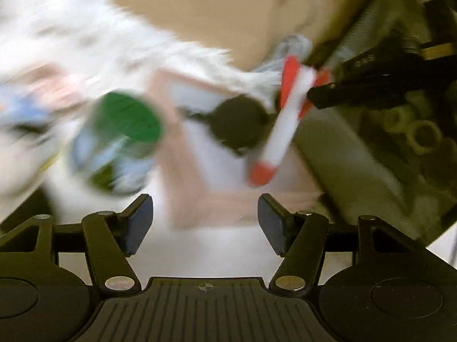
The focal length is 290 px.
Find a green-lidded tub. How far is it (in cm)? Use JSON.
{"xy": [123, 137], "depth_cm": 22.7}
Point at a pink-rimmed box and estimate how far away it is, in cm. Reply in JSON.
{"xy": [175, 180], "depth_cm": 27.0}
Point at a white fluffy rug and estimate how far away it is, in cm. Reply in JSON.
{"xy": [69, 29], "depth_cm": 29.9}
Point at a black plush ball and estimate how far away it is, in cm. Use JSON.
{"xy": [235, 122], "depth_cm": 40.3}
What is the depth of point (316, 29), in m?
0.530
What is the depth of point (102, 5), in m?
0.322
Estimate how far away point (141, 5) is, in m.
0.380
